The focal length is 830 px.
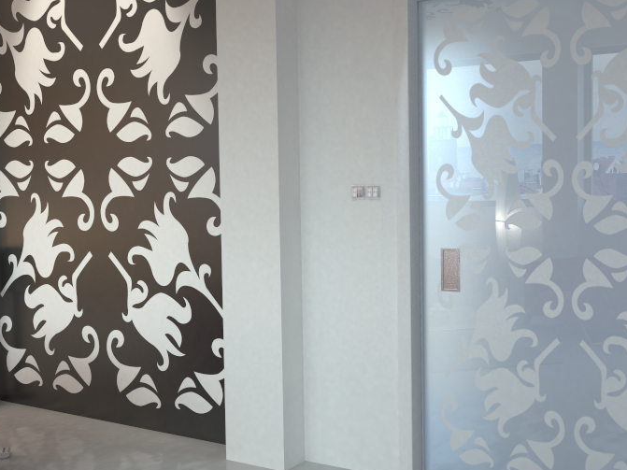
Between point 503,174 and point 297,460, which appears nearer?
point 503,174

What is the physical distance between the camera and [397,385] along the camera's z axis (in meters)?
4.30

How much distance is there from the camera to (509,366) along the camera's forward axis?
13.3ft

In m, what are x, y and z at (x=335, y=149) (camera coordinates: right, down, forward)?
(0.12, -0.46, 4.41)

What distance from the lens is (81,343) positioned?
5606 millimetres

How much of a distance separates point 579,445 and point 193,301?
2365mm

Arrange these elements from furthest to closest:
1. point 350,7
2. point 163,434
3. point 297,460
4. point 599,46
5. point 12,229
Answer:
point 12,229 > point 163,434 > point 297,460 > point 350,7 > point 599,46

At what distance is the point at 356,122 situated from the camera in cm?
433

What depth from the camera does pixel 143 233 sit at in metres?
5.23

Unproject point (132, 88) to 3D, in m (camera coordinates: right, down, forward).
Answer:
(-1.13, -0.92, 5.20)

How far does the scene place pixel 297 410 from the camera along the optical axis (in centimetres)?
459

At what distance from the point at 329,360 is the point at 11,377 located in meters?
2.72

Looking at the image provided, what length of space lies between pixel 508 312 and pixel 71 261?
3023 millimetres

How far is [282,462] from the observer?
450 centimetres

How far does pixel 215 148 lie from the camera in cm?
487

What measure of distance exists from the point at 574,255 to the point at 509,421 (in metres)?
0.90

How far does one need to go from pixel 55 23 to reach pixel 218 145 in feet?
5.27

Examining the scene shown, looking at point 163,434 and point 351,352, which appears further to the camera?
point 163,434

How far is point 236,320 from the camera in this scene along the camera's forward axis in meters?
4.60

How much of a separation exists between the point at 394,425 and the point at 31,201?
3046 millimetres

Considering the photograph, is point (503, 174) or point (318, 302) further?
point (318, 302)

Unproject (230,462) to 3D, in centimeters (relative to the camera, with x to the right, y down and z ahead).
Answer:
(-46, 127, 466)

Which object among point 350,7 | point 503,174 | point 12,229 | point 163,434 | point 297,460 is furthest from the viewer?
point 12,229
